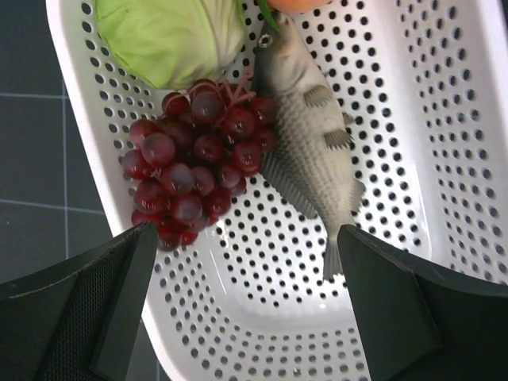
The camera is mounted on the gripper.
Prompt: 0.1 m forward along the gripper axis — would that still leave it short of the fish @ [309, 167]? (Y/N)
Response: N.

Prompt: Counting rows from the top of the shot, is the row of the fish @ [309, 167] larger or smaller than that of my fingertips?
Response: The row number is smaller for the fish @ [309, 167].

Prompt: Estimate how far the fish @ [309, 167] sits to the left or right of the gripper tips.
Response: 1.7 in to the right, approximately.

